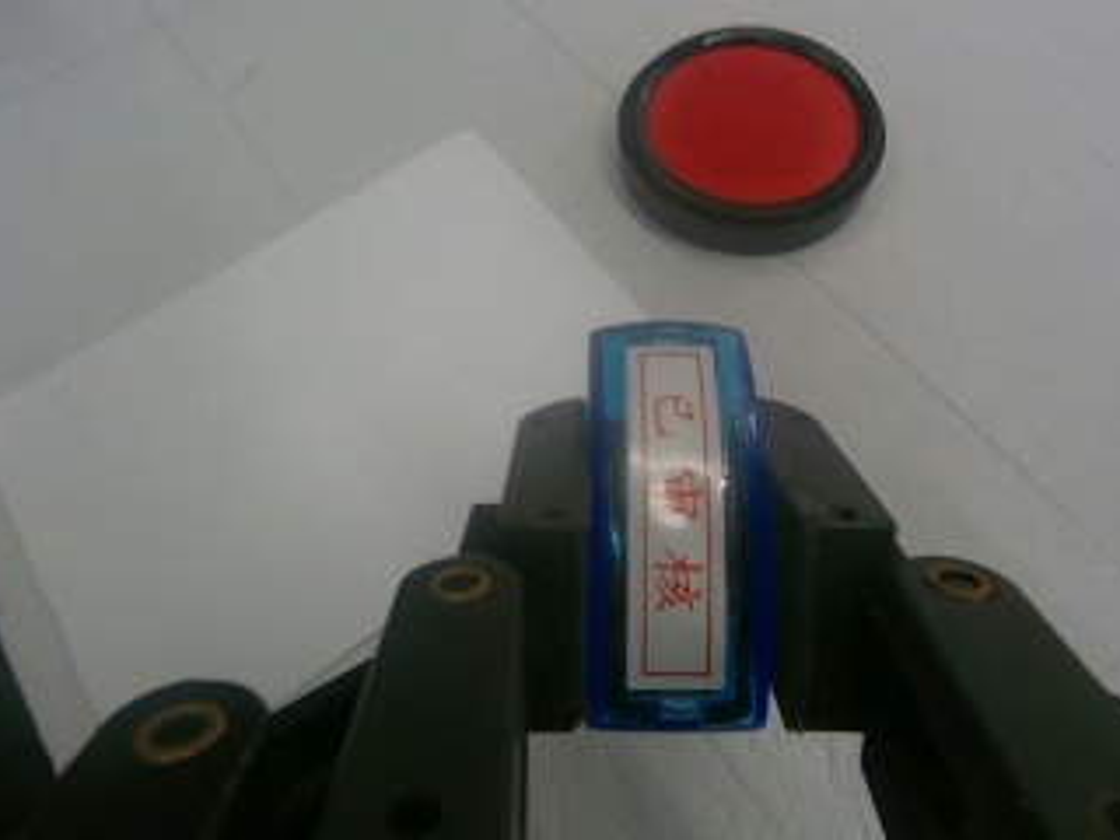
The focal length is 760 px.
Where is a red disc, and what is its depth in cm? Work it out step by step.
Location: (750, 131)
Edge pixels: (645, 126), (859, 126)
Span in pixels = 859 - 645 = 214 px
Physical span ≈ 5.5 cm
Distance from the camera = focal length × physical span / span in pixels = 760 × 5.5 / 214 = 19.5 cm
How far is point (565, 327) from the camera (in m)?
0.19
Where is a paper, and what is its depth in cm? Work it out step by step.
Location: (253, 456)
Edge pixels: (53, 600), (608, 279)
Span in pixels = √((608 - 53)² + (600 - 279)²) = 641 px
Physical span ≈ 14.8 cm
Distance from the camera = focal length × physical span / span in pixels = 760 × 14.8 / 641 = 17.5 cm
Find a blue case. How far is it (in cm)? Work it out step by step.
Location: (680, 498)
Edge pixels: (680, 323), (680, 729)
Span in pixels = 729 - 323 = 406 px
Physical span ≈ 4.8 cm
Distance from the camera = focal length × physical span / span in pixels = 760 × 4.8 / 406 = 9.0 cm
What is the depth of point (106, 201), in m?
0.21
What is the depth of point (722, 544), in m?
0.09
